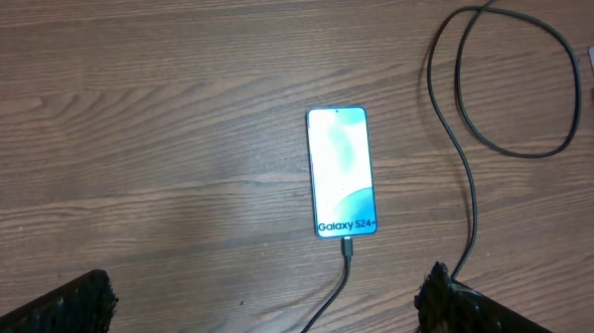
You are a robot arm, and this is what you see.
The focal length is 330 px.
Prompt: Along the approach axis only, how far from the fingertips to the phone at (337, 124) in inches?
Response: ~12.5 inches.

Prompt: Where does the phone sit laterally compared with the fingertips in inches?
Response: Right: 3.1 inches.

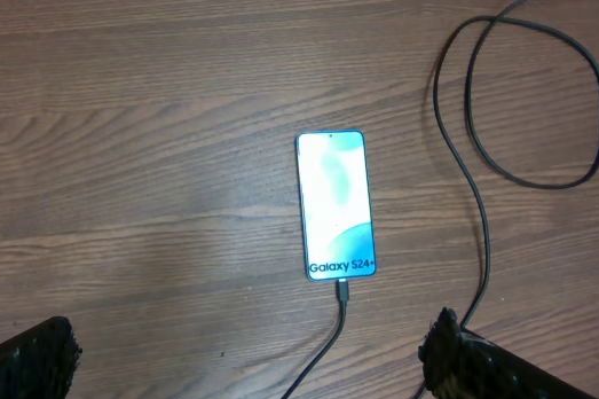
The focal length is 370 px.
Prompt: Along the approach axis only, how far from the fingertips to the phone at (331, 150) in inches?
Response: ~12.5 inches.

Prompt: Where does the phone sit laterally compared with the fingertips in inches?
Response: Right: 3.1 inches.

